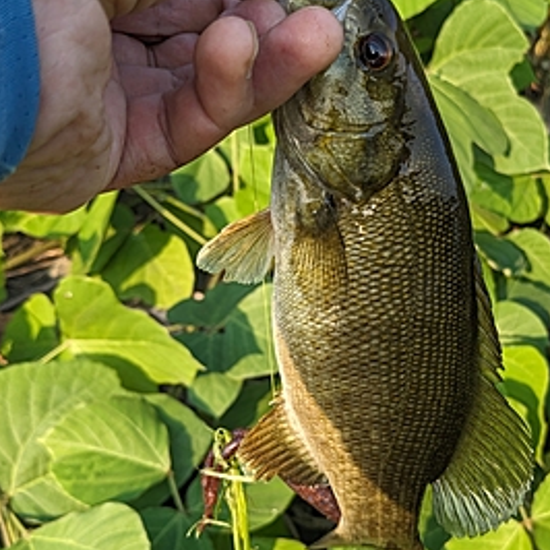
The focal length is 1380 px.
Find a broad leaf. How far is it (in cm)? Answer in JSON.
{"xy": [118, 335], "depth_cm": 75.2}
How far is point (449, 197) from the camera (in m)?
0.54
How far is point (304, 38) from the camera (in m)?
0.50
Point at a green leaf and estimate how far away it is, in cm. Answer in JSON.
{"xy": [32, 422], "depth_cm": 70.4}
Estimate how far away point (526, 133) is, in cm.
84.2
